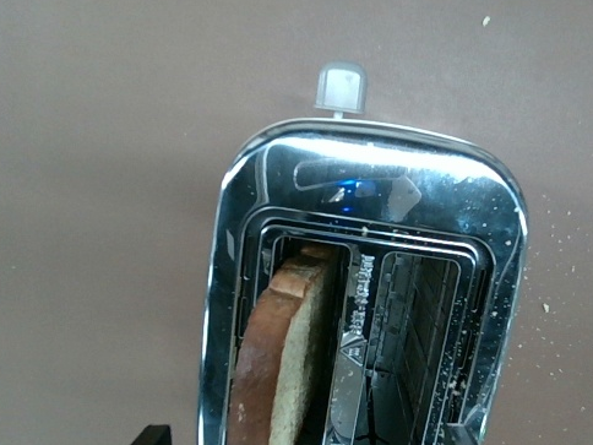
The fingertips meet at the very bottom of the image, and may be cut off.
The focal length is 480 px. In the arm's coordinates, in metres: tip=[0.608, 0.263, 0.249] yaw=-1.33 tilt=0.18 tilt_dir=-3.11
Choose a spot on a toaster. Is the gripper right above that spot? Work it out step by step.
Toaster: pixel (359, 338)
Spot straight below the gripper: (325, 331)
Error right in the image: about 0.018 m
Error up in the image: about 0.003 m
Image right, in the arm's axes = (cos(yaw), sin(yaw)) = (cos(-1.33), sin(-1.33)) = (0.238, -0.971)
Image up, in the arm's axes = (-sin(yaw), cos(yaw)) = (0.971, 0.238)
Move = error right * image right + error up * image up = 0.018 * (0.238, -0.971) + 0.003 * (0.971, 0.238) = (0.007, -0.017) m
Target = tip + move = (0.608, 0.263) + (0.007, -0.017) = (0.615, 0.246) m
Distance to move = sqrt(0.007^2 + (-0.017)^2) = 0.018 m
Lined up (within 0.02 m)? 0.018 < 0.02, so yes
